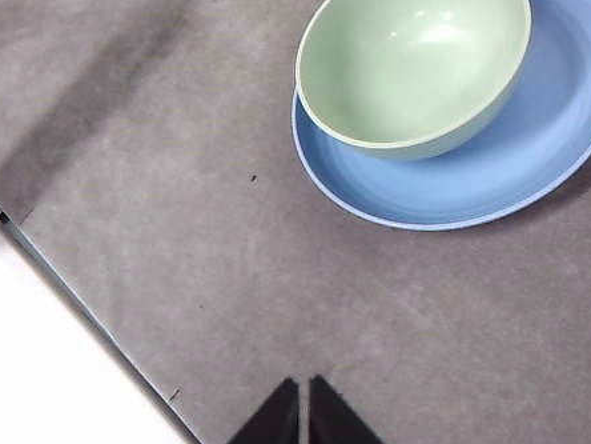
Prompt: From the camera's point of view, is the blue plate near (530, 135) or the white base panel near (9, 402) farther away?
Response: the white base panel

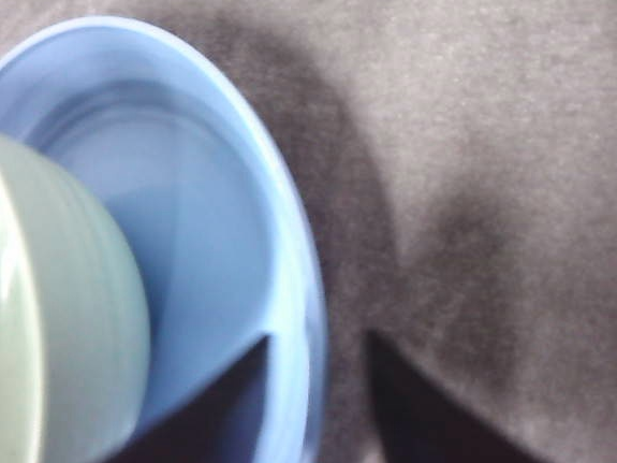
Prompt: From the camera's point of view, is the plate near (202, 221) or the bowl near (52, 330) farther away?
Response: the plate

